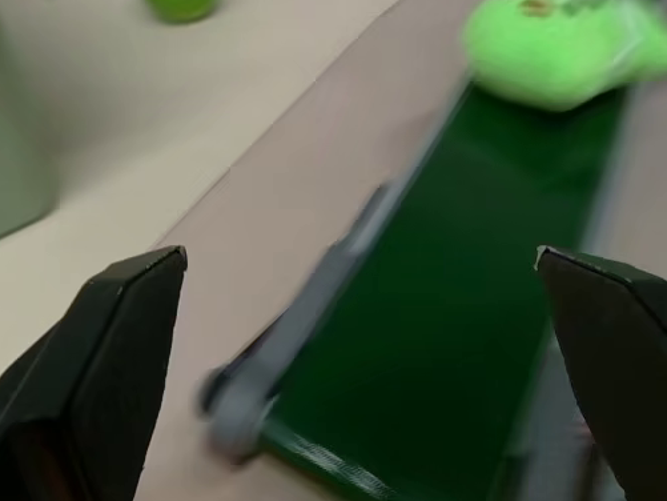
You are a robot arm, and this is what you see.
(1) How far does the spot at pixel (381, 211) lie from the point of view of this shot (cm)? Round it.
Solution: 24 cm.
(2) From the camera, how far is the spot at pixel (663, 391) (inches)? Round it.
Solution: 3 in.
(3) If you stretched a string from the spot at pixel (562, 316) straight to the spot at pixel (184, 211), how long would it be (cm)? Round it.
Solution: 25 cm.
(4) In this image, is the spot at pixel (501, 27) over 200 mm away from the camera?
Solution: Yes.
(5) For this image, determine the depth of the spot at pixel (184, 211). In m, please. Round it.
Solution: 0.30 m.
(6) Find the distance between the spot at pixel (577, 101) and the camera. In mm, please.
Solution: 262 mm.
